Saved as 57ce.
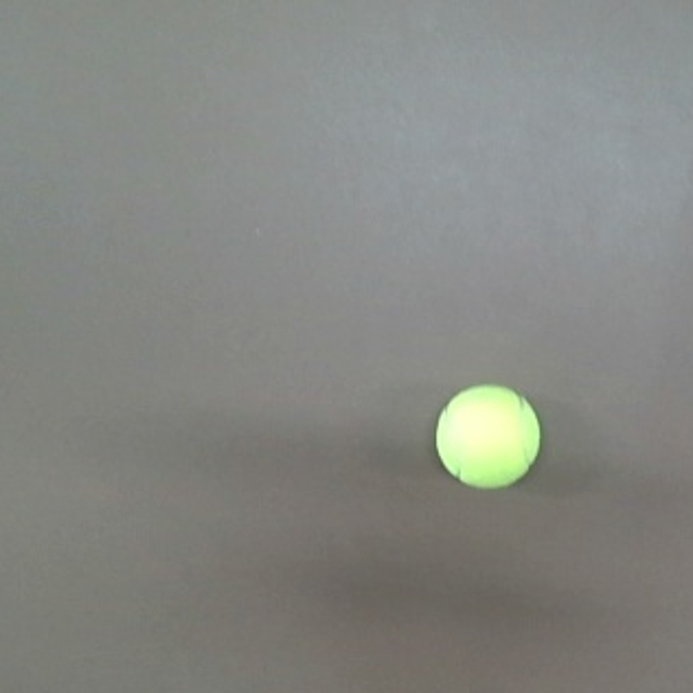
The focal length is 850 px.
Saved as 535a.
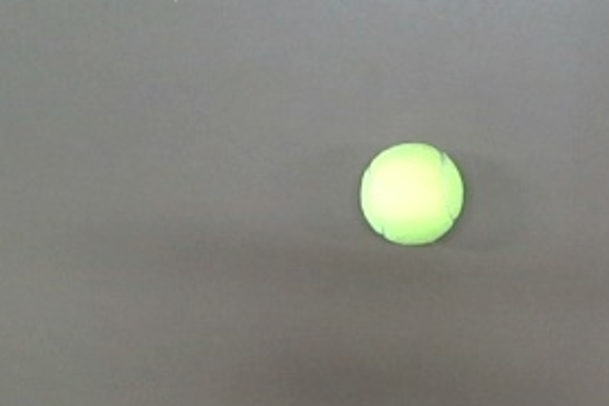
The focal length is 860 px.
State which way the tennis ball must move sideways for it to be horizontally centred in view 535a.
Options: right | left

left

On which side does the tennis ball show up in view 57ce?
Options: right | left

right

